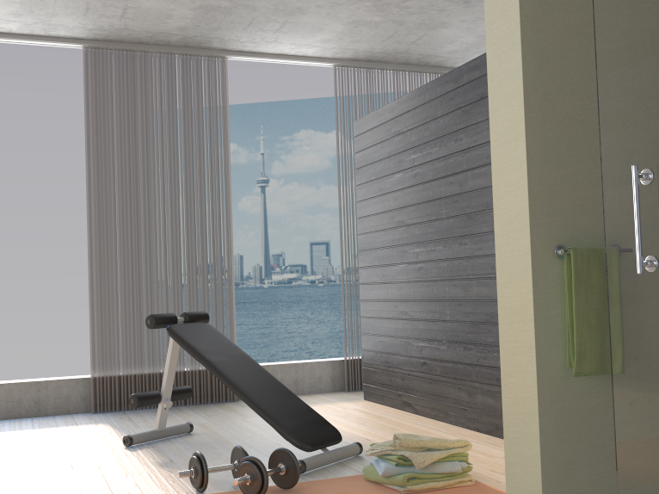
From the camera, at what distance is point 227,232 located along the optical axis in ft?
19.6

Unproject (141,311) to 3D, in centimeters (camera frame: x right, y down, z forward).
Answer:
(-141, 49, 567)

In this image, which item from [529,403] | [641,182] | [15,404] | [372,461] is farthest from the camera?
[15,404]

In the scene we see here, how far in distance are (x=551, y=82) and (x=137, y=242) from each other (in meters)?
3.80

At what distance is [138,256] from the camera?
5722mm

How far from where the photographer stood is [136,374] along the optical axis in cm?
563

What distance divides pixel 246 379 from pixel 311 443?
21.2 inches

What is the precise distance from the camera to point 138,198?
5718 millimetres

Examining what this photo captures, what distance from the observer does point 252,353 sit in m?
35.6

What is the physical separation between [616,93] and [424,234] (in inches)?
108

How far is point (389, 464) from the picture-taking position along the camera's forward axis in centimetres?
322

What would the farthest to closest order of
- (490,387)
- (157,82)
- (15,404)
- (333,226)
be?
(333,226) → (157,82) → (15,404) → (490,387)

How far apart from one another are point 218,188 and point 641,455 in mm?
4299

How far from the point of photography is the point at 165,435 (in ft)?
14.6

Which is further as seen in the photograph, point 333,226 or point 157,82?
point 333,226

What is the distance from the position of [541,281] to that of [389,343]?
292cm

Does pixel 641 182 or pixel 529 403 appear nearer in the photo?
pixel 641 182

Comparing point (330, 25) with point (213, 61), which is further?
point (213, 61)

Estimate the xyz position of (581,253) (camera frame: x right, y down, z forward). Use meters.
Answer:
(0.84, 0.02, 2.58)

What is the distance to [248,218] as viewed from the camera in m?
35.9

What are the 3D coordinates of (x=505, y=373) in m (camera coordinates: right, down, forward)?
(0.62, 0.44, 2.72)

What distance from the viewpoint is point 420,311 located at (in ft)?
16.5

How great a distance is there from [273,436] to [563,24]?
282cm
